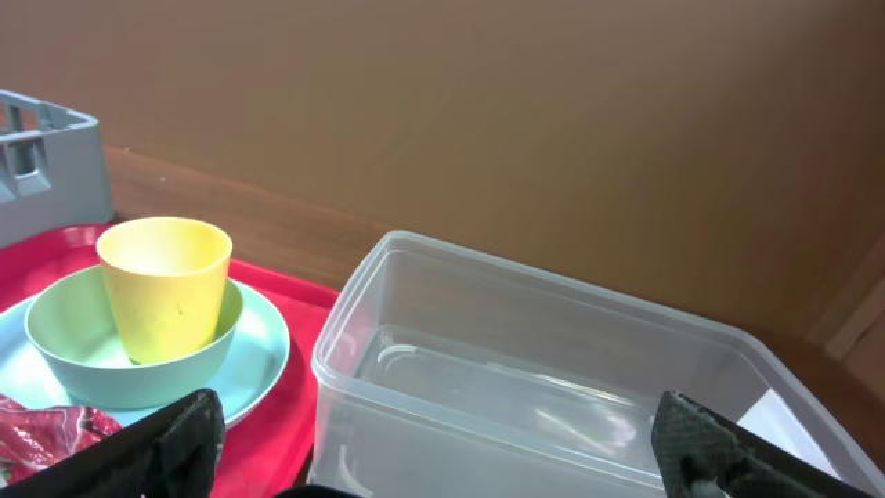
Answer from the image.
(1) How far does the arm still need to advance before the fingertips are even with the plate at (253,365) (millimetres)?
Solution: 185 millimetres
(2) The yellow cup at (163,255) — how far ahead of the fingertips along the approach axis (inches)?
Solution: 7.5 inches
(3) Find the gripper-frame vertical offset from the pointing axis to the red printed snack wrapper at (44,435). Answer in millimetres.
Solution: down 99 millimetres
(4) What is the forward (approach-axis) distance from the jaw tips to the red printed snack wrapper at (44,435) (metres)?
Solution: 0.083 metres
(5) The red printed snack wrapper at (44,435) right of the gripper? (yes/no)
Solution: no
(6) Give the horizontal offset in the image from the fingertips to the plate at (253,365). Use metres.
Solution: left 0.134 metres
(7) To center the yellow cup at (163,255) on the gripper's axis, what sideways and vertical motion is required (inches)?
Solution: left 7.1 inches and down 2.1 inches
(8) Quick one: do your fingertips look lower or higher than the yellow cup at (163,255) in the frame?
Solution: lower
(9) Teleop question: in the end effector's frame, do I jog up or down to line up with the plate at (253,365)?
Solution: down
